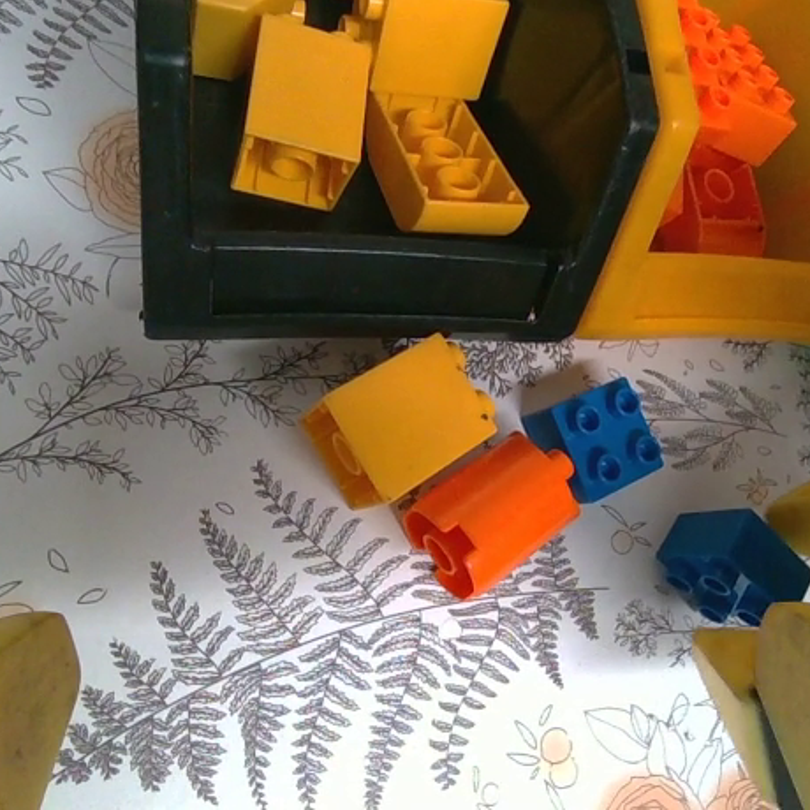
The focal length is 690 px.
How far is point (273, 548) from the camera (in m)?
0.19
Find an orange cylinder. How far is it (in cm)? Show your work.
Location: (493, 513)
Opposite edges: (432, 557), (568, 459)
Size in the image = √((568 − 432)² + (557 − 459)²) = 168 px
Actual size ≈ 4.7 cm
Depth = focal length × actual size ÷ size in the image = 690 × 4.7 ÷ 168 = 19.3 cm
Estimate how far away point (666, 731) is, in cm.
21.9
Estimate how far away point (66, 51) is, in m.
0.20
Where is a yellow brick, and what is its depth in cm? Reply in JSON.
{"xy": [400, 419], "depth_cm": 17.8}
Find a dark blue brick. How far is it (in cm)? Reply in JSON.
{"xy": [731, 564], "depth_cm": 20.6}
